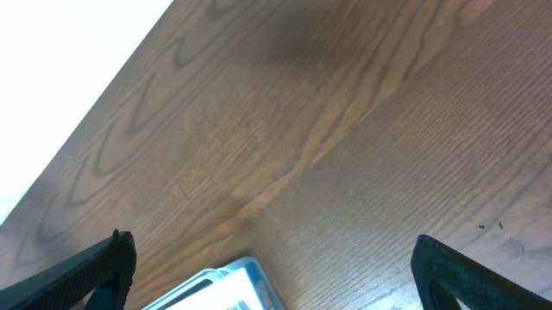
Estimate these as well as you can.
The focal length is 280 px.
checking depth order, the point at <424, 97> or the point at <296, 151> nearer the camera?
=> point at <424, 97>
Between the point at <430, 163> and the point at <260, 170>, which is further from where the shot was taken?
=> point at <260, 170>
what depth is the point at <225, 148> at
I need it in cm. Roughly is fine.
=> 39
How much distance separates the camera from the point at <210, 245>, in cm? Roughly is fine.
=> 39
How far are the point at <296, 151> and the point at <424, 97> from each other, in cm? Roughly is fine.
=> 16
Guess how far the point at <72, 77> is from the lens. I need it in cm. Roughly is fine.
=> 43
Quick check: how far is the point at <430, 163> from the point at <72, 77>, in cm? Roughly is fine.
=> 52
